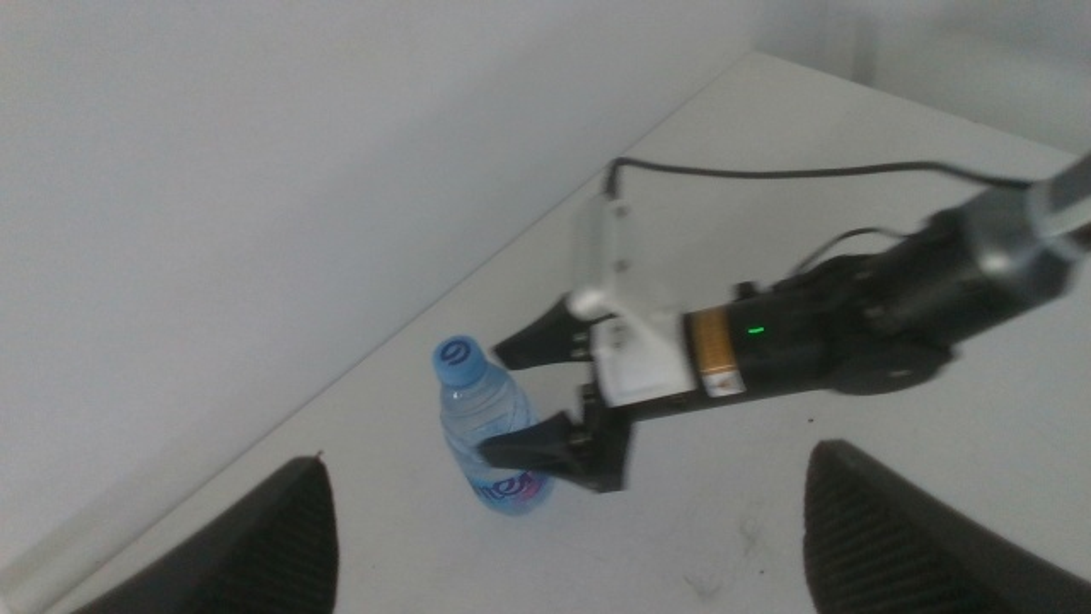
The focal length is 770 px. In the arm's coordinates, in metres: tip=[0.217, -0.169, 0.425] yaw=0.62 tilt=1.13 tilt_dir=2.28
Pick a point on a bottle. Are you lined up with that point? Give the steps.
Bottle: at (486, 425)
Spot straight below the gripper: below the image
Error right in the image ≈ -0.106 m
Error up in the image ≈ 0.222 m
Image right, in the arm's axes = (cos(yaw), sin(yaw)) = (cos(0.62), sin(0.62)) = (0.814, 0.581)
Image up, in the arm's axes = (-sin(yaw), cos(yaw)) = (-0.581, 0.814)
Move = error right * image right + error up * image up = -0.106 * (0.814, 0.581) + 0.222 * (-0.581, 0.814) = (-0.215, 0.119) m
Target = tip + move = (0.217, -0.169) + (-0.215, 0.119) = (0.002, -0.050) m
Distance to move = sqrt((-0.215)^2 + 0.119^2) = 0.246 m
Lined up (within 0.02 m)? 0.246 >= 0.02, so no
